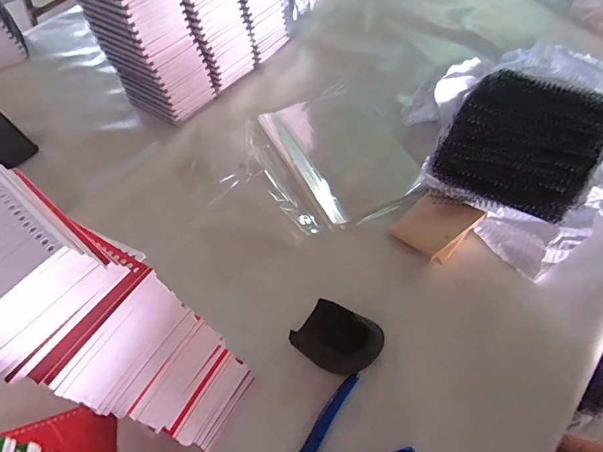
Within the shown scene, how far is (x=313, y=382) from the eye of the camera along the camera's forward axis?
42.4 cm

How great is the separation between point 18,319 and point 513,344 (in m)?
0.411

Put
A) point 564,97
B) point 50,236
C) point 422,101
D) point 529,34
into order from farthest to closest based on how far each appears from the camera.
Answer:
point 529,34
point 422,101
point 564,97
point 50,236

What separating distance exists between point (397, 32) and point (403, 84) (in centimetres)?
14.1

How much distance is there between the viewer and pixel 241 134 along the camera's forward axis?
65.9 centimetres

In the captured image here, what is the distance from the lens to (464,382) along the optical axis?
40.1cm

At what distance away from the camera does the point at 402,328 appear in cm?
43.8

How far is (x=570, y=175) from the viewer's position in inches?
17.84

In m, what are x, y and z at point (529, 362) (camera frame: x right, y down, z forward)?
(0.226, 0.136, 0.403)

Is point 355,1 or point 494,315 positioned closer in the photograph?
point 494,315

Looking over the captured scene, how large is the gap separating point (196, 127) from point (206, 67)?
3.86 inches

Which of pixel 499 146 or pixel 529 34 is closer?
pixel 499 146

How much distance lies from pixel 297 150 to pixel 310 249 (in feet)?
0.595

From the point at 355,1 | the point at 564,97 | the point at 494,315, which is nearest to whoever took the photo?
the point at 494,315

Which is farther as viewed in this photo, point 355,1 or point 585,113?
point 355,1

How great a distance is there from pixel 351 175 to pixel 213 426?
0.341m

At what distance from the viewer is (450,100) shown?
1.775 ft

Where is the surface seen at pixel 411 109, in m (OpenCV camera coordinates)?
(0.168, -0.177, 0.633)

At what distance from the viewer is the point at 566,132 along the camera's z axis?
0.467 m

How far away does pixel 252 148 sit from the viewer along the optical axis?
0.626 m

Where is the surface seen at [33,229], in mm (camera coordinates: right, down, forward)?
(-137, 2, 232)

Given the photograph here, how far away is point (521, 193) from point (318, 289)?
0.260 m

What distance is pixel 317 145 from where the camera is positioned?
618 mm
